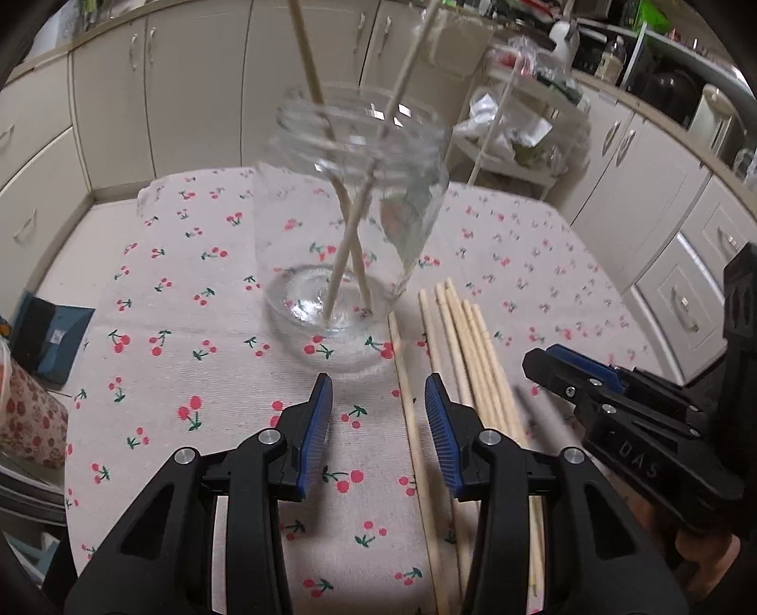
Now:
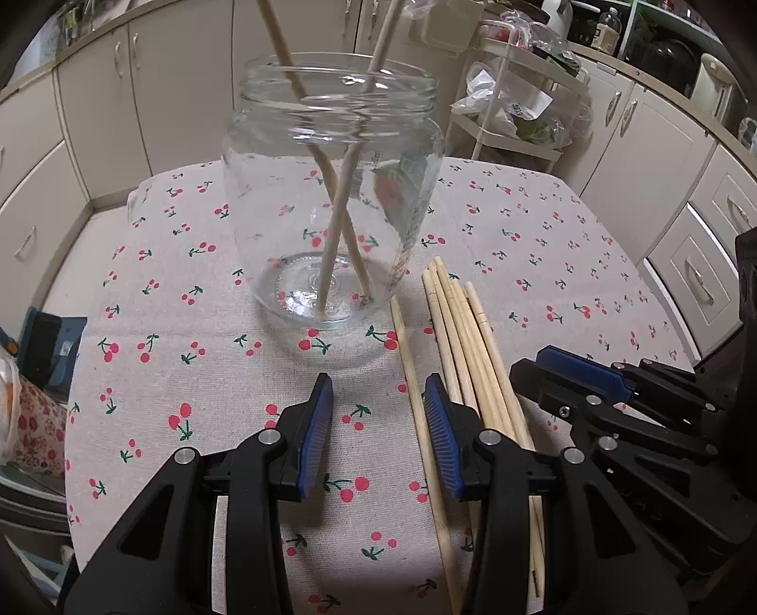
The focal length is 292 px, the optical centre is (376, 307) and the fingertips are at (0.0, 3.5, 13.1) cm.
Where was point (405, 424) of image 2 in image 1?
[397, 424]
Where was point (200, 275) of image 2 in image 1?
[212, 278]
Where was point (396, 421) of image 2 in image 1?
[389, 422]
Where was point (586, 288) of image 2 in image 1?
[569, 312]
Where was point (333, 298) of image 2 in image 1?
[337, 309]
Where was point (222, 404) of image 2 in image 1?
[231, 398]
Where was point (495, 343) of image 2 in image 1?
[493, 352]
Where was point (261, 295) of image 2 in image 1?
[273, 302]
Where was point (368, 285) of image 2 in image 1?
[369, 299]
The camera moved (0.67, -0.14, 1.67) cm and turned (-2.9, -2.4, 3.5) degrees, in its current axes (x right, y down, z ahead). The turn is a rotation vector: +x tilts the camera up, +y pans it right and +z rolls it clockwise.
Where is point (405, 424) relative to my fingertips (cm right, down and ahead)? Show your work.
In image 1: (397, 424)
Lens distortion: too large to triangulate
Depth ≈ 12.4 cm
Right of the camera ≈ 1.3 cm
Down from the camera ≈ 5.2 cm
Offset = (right, down, depth) − fingertips = (1.3, 5.2, 12.4) − (0.0, 3.5, 13.1) = (1.3, 1.7, -0.7) cm
Between the fingers? maybe
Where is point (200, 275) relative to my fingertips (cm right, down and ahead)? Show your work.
In image 1: (212, 278)
Lens distortion: too large to triangulate
Depth ≈ 15.2 cm
Right of the camera ≈ -10.6 cm
Down from the camera ≈ -1.9 cm
Offset = (right, down, depth) − fingertips = (-10.6, -1.9, 15.2) − (0.0, 3.5, 13.1) = (-10.6, -5.4, 2.1) cm
Between the fingers? no
